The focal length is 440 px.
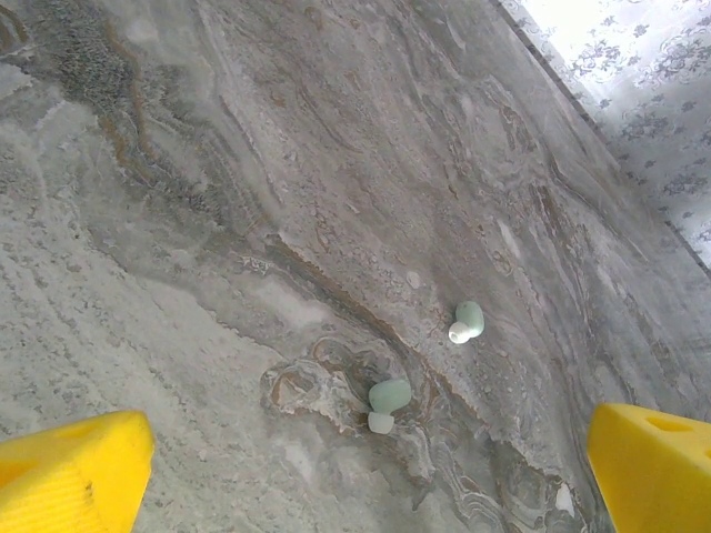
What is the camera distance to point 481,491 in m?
0.237

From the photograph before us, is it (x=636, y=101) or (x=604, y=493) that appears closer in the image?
(x=604, y=493)

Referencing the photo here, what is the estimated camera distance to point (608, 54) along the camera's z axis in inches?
18.73

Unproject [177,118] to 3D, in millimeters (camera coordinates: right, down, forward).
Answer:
(-79, -64, 187)

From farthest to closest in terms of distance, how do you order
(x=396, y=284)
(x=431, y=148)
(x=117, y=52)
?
(x=431, y=148), (x=396, y=284), (x=117, y=52)

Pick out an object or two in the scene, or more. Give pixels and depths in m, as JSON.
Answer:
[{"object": "bench", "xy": [222, 167], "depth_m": 0.194}]

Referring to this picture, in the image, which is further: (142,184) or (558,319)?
(558,319)

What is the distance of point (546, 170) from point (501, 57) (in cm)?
11.6

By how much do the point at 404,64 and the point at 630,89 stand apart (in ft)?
1.135

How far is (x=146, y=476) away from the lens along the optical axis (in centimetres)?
9.2

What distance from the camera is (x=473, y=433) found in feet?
0.806

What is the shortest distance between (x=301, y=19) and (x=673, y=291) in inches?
20.99

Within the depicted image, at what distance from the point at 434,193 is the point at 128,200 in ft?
0.602

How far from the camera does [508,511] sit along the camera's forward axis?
246mm

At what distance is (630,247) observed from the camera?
1.575 ft

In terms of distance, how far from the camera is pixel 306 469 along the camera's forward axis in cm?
17.9

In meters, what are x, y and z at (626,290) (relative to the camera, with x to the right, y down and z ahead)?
(0.270, 0.024, 0.440)

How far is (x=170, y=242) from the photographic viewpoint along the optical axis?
0.560ft
